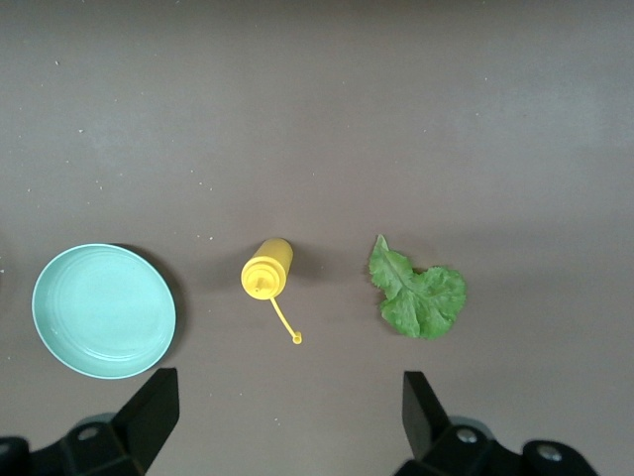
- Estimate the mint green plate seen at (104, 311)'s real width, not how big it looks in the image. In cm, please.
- I'd say 19.6cm.
